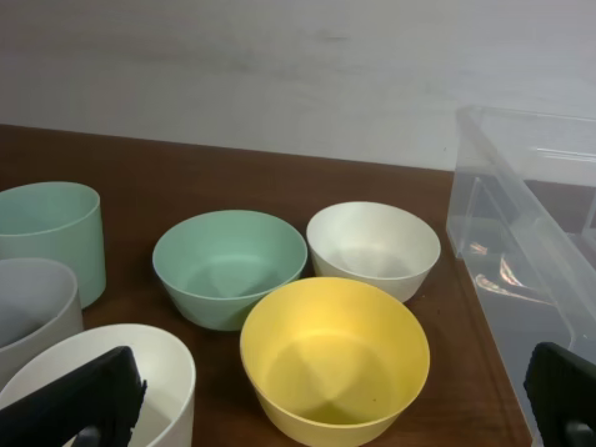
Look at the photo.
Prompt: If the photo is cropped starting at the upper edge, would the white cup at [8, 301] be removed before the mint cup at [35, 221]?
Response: no

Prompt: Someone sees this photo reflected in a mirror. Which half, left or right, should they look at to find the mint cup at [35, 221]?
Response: right

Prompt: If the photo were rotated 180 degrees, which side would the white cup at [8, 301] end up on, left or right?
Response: right

